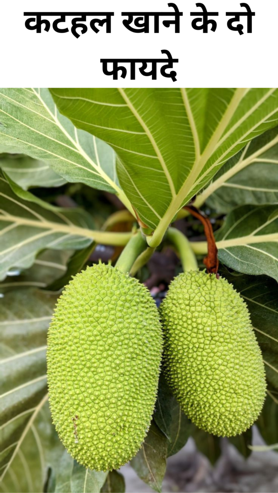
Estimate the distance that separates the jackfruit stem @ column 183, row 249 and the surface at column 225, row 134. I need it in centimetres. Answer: 22.3 centimetres
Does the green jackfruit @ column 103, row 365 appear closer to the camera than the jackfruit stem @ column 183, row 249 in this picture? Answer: Yes
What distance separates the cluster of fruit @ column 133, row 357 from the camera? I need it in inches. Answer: 23.3 inches
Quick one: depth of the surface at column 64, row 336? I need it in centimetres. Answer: 59.7 centimetres
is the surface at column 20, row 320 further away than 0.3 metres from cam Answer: Yes
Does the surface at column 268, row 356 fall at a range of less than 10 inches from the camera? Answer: No
